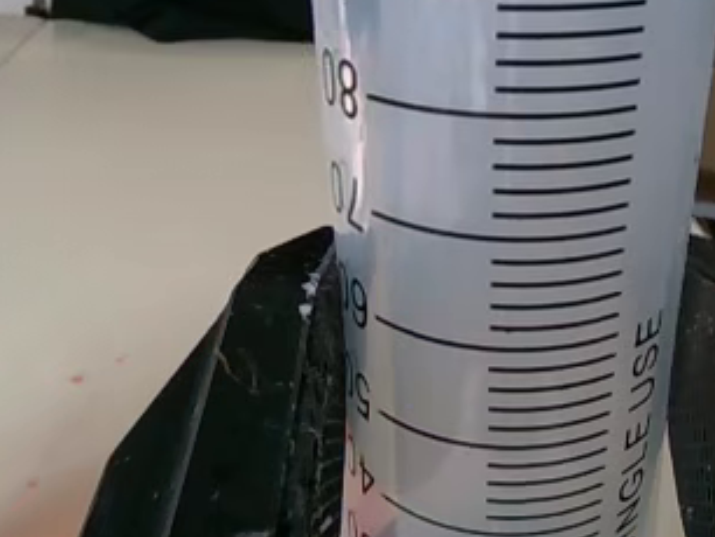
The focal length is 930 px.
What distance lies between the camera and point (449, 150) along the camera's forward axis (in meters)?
0.07

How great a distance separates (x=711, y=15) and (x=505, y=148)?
2.0cm

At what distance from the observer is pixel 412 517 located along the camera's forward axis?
0.09 metres

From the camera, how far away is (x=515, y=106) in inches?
2.69

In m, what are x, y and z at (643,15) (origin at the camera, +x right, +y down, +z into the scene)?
(0.021, -0.019, 0.067)

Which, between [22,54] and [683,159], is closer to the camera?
[683,159]

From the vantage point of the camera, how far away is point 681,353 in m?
0.09

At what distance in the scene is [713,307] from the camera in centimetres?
7.8

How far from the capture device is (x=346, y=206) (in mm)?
82

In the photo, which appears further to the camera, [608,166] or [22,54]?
[22,54]

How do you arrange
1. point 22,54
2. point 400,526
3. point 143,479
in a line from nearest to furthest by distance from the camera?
1. point 143,479
2. point 400,526
3. point 22,54

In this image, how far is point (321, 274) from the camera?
0.273ft

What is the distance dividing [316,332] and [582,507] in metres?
0.03

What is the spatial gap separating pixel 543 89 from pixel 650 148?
0.038 ft

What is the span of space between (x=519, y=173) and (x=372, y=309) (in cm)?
2.0

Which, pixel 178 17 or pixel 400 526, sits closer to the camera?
pixel 400 526

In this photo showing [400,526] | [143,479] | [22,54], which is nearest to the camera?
[143,479]

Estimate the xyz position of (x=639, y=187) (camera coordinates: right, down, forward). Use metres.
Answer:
(0.023, -0.007, 0.074)

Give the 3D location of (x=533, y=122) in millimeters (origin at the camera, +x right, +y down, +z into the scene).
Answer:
(13, -11, 69)

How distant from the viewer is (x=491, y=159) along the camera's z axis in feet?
0.23

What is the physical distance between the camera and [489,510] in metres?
0.09
